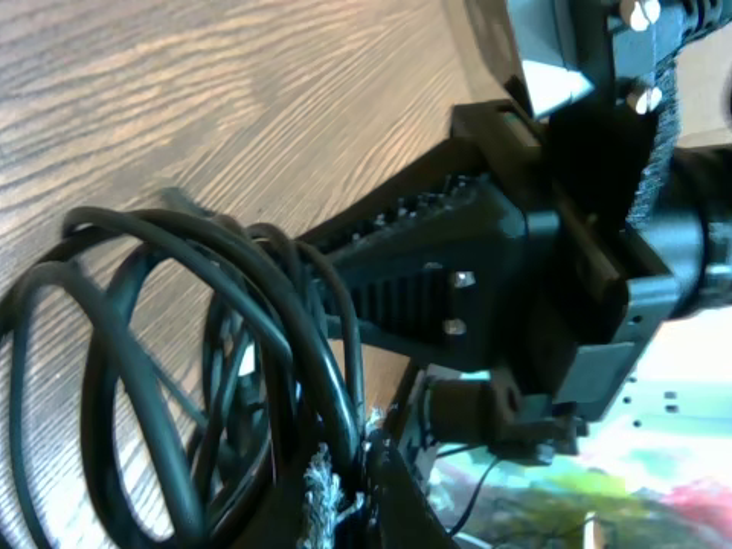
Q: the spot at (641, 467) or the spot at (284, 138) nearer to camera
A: The spot at (284, 138).
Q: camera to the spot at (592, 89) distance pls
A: Approximately 4.5 inches.
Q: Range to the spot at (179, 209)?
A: Approximately 12.0 inches.
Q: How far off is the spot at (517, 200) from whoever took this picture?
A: Approximately 5.4 inches.
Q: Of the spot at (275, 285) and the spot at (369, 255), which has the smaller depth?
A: The spot at (275, 285).
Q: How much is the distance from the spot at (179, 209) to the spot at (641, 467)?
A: Approximately 55.4 inches.
